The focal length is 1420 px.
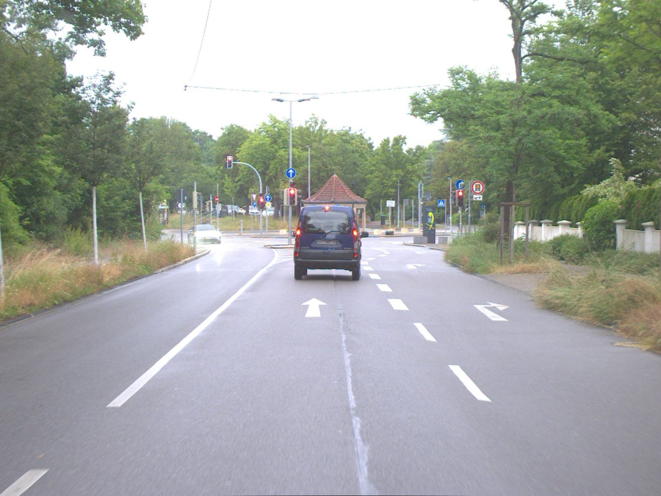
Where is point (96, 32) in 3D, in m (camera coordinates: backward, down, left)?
(-38.77, -5.85, 6.42)

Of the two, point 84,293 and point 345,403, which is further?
point 84,293

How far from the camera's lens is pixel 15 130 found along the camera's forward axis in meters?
24.1

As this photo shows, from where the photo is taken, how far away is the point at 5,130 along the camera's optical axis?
24.0 m

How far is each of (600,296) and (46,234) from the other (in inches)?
1285

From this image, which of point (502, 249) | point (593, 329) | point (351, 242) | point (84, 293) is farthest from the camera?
point (502, 249)

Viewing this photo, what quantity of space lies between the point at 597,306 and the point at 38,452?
13.7 metres

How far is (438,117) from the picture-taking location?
4492 cm

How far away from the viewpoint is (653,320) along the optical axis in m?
19.5

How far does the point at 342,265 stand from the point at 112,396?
2100 cm

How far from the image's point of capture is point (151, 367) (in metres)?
15.4

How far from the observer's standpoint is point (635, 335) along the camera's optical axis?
19463mm

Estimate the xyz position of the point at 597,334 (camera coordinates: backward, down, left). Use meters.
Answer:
(-21.08, 1.28, -3.99)

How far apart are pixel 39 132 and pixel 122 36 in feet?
42.0

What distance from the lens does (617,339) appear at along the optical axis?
800 inches

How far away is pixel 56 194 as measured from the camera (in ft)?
181

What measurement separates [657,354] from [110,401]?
25.9 feet

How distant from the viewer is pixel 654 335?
1847 cm

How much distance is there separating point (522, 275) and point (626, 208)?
27.7ft

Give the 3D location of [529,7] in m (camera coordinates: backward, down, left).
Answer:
(-44.16, -7.46, -6.23)

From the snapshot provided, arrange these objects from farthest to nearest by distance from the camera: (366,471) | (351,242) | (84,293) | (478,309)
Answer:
(351,242) > (84,293) > (478,309) > (366,471)

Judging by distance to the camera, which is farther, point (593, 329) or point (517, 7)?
point (517, 7)

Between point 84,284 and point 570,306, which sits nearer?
point 570,306
